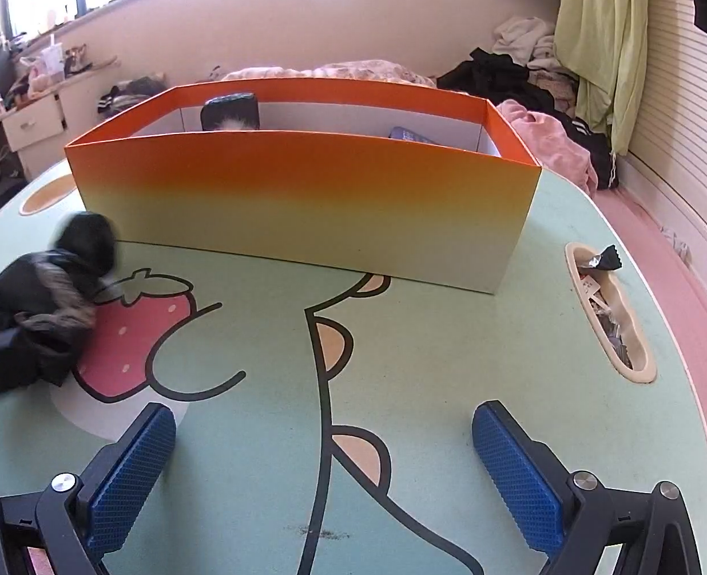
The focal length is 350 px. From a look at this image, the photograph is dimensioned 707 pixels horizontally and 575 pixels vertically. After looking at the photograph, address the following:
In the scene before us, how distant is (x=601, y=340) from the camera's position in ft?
0.475

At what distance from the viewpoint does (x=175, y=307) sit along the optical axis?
15.0 cm

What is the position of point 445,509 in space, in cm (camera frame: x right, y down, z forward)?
(3.1, 6.9, 9.3)

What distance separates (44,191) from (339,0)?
1.156m

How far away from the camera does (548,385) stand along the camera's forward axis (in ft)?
0.418

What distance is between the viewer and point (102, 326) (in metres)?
0.138

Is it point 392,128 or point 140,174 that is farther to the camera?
point 392,128

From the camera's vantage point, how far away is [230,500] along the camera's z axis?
9.2cm

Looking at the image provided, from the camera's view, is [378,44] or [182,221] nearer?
[182,221]

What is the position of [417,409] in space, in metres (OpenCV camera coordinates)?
(0.024, 0.043, 0.121)

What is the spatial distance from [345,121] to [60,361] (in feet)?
0.743

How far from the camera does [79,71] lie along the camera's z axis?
2.946ft

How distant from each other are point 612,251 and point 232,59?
1362mm

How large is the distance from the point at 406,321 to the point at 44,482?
16.8 cm

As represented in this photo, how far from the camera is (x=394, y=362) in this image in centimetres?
13.5

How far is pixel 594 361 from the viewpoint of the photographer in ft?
0.448

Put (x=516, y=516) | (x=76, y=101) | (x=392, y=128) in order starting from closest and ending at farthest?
1. (x=516, y=516)
2. (x=392, y=128)
3. (x=76, y=101)

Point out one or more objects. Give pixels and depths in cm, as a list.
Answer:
- orange box (301, 202): 14.7 cm
